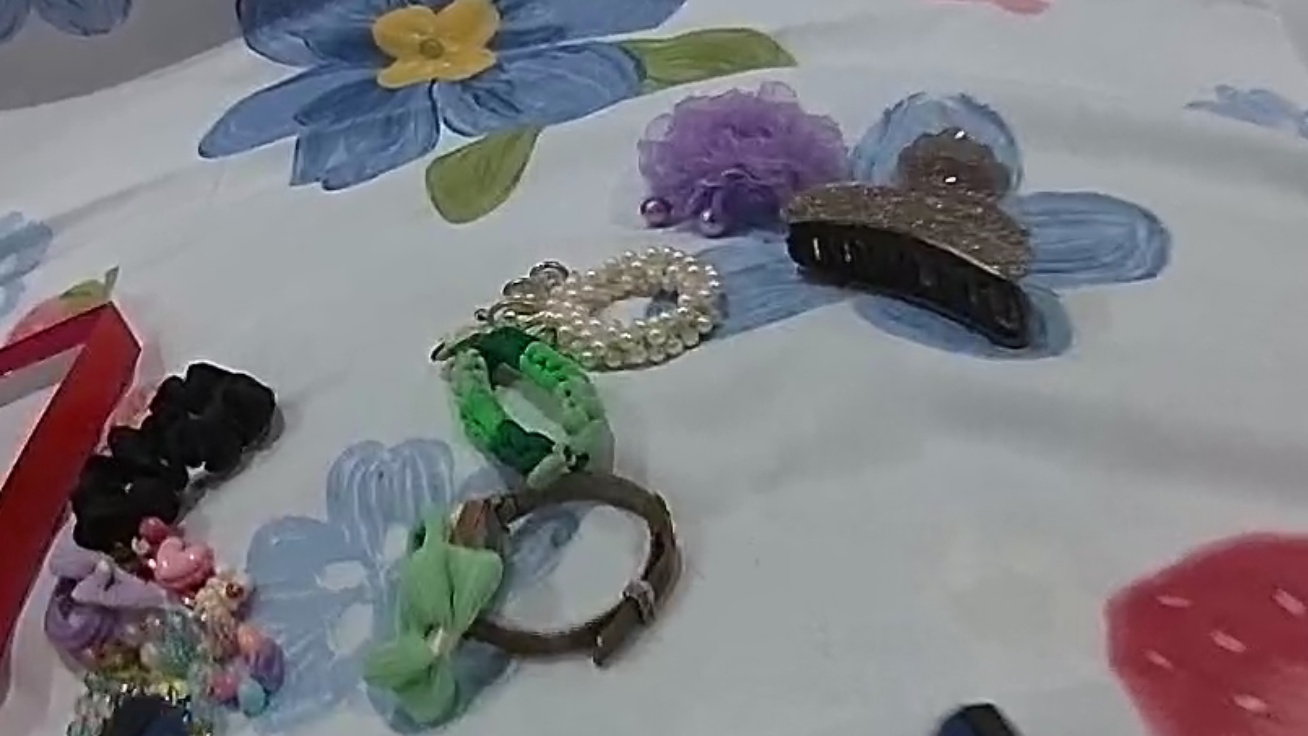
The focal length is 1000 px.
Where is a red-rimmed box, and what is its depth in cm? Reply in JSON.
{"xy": [86, 348], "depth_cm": 40.0}
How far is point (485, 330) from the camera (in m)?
0.358
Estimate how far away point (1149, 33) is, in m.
0.403
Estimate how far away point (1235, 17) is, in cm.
39.1
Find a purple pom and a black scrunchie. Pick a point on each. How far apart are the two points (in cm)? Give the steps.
Purple pom: pixel (727, 156), depth ≈ 35.1 cm
Black scrunchie: pixel (212, 413), depth ≈ 34.0 cm
Offset in the image plane ≈ 20.6 cm
Depth offset = 35.1 - 34.0 = 1.1 cm
Straight-line distance = √(offset in the image plane² + depth offset²) = √(20.6² + 1.1²) = 20.6 cm
